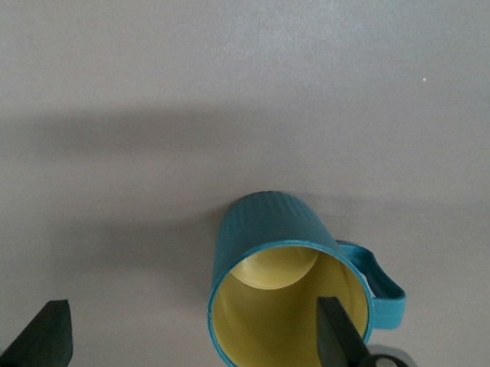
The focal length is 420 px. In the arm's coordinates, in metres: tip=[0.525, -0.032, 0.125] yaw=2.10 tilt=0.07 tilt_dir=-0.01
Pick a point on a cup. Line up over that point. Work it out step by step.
Cup: at (277, 259)
Where the gripper would land: (210, 208)
Error right in the image ≈ 0.047 m
Error up in the image ≈ -0.037 m
Image right, in the arm's axes = (cos(yaw), sin(yaw)) = (cos(2.10), sin(2.10)) = (-0.505, 0.863)
Image up, in the arm's axes = (-sin(yaw), cos(yaw)) = (-0.863, -0.505)
Move = error right * image right + error up * image up = 0.047 * (-0.505, 0.863) + (-0.037) * (-0.863, -0.505) = (0.008, 0.059) m
New position = tip + move = (0.525, -0.032) + (0.008, 0.059) = (0.533, 0.027) m
Length of the move = sqrt(0.008^2 + 0.059^2) = 0.060 m
Lined up to begin with (within 0.02 m)? 0.060 >= 0.02, so no
